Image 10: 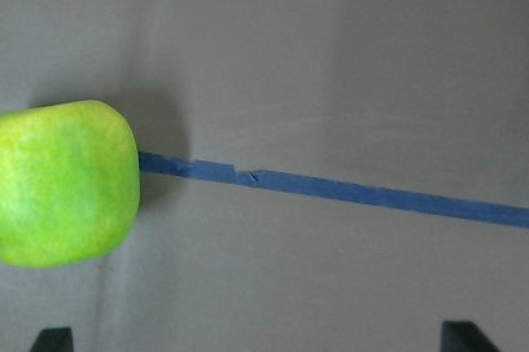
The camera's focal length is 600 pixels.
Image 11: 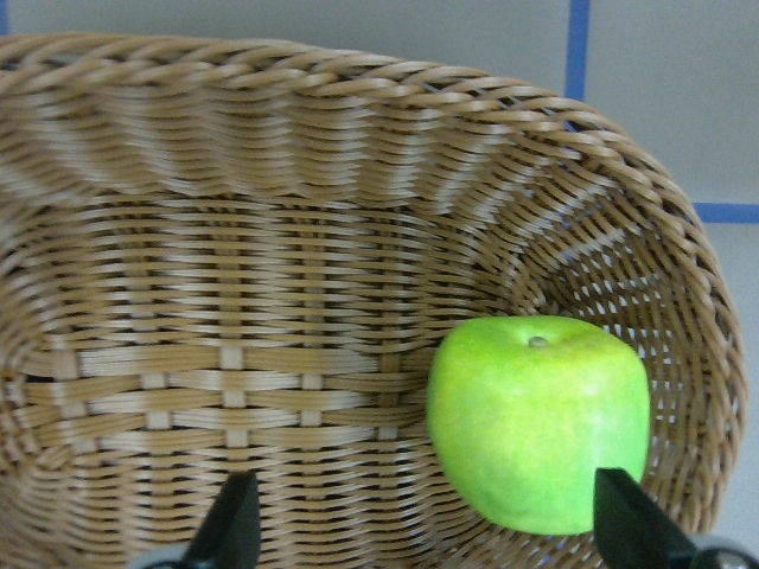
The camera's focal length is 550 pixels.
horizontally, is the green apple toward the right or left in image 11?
right

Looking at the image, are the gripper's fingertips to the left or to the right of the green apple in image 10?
right

